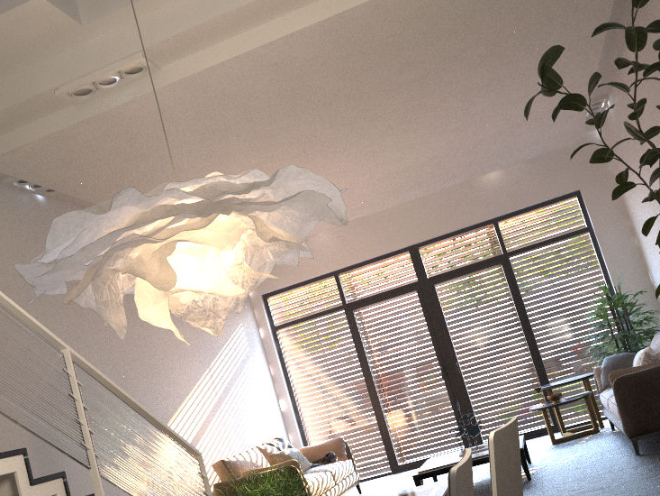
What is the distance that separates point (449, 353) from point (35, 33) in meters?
7.33

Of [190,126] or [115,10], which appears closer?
[115,10]

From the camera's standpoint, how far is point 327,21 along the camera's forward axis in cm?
508

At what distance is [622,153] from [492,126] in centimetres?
195

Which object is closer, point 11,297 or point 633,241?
point 11,297

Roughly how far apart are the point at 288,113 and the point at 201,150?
31.7 inches

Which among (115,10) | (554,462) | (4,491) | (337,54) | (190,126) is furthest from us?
(554,462)

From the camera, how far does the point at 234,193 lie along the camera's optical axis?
2.24 meters

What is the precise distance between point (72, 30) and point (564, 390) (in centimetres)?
785

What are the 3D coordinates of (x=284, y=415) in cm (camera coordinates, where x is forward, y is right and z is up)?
(1108, -65, -235)

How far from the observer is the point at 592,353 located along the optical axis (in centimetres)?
1037

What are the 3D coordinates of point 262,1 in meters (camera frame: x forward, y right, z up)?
(4.87, -0.41, 1.47)

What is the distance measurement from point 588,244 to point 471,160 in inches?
86.1

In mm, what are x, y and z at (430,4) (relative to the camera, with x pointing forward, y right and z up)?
(5299, 648, 1562)

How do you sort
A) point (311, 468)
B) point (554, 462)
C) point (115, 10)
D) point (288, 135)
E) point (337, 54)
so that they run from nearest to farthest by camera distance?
point (115, 10)
point (337, 54)
point (288, 135)
point (554, 462)
point (311, 468)

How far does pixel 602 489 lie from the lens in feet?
19.2

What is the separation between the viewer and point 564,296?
415 inches

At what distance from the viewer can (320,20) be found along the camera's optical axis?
505cm

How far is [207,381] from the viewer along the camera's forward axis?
8.95 metres

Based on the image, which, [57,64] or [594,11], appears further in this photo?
[594,11]

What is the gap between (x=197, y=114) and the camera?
5.88 m

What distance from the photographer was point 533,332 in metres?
10.6

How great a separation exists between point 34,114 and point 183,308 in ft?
10.5
